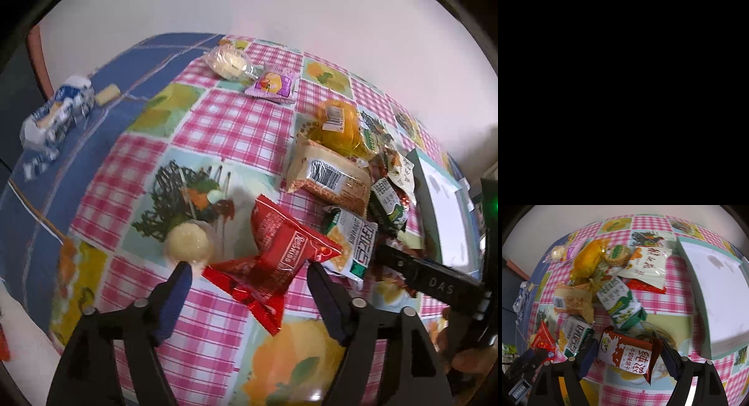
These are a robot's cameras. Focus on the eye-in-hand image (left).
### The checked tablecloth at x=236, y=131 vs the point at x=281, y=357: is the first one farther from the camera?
Yes.

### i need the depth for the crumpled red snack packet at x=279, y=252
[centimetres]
Close to 11.9 centimetres.

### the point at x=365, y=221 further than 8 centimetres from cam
Yes.

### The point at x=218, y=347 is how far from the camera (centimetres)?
Its depth is about 12.4 centimetres.

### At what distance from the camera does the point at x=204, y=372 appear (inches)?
4.5 inches or so.

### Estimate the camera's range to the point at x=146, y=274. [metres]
Around 0.136 metres.

